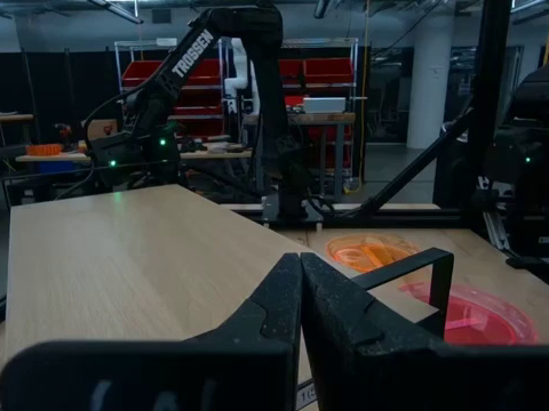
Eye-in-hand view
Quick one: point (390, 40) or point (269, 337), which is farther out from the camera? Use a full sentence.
Of point (269, 337) and point (390, 40), the more remote from the camera is point (390, 40).
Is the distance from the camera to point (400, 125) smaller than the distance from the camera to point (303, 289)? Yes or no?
no
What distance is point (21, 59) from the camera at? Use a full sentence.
Relative to the camera, point (21, 59) sits at a depth of 375.0 cm.
